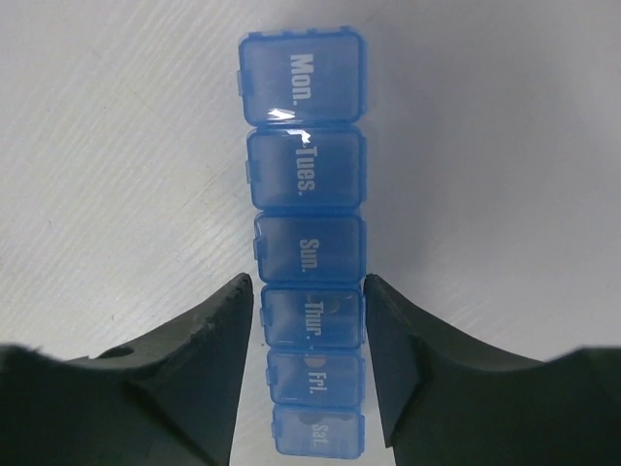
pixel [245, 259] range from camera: 165 mm
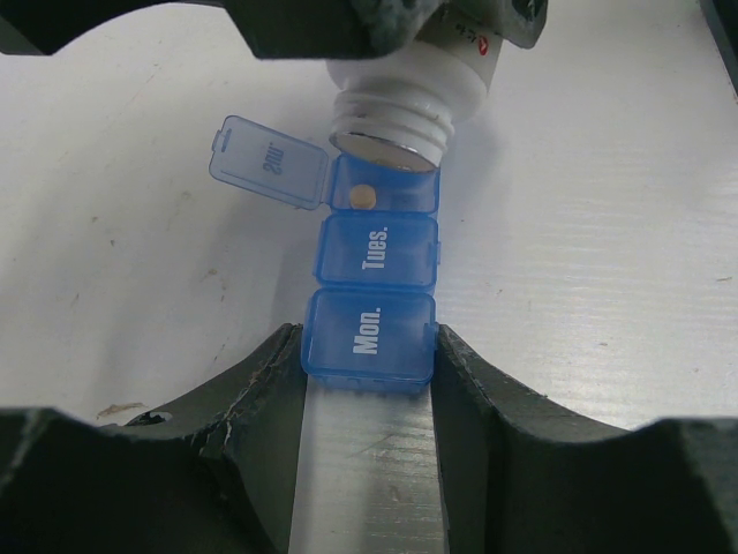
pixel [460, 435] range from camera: 98 mm
